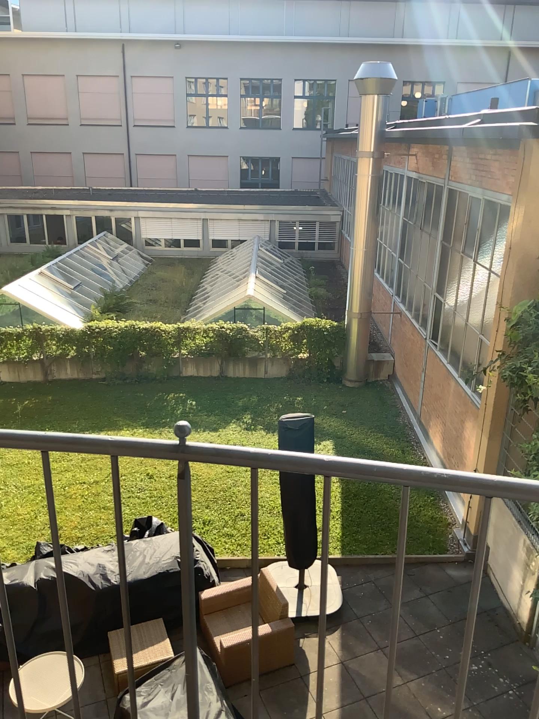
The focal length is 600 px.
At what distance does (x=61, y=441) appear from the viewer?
104 centimetres

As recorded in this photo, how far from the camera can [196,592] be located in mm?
1138

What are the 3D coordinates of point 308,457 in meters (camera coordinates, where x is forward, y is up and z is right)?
(0.99, -0.17, 0.06)

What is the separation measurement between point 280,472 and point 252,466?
0.19 feet

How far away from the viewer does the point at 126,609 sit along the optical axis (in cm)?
115

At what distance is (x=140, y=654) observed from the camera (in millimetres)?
1176

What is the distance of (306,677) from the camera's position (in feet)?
3.71

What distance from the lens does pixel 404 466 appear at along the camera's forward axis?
0.95 meters

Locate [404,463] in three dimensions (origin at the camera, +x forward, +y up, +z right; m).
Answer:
(1.61, -0.28, 0.36)

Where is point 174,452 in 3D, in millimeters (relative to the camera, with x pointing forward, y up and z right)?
(1021, -162, -165)

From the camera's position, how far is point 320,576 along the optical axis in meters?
1.06

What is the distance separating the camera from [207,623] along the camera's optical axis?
3.78 feet

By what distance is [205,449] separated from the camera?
40.2 inches

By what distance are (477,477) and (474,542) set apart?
0.14 metres
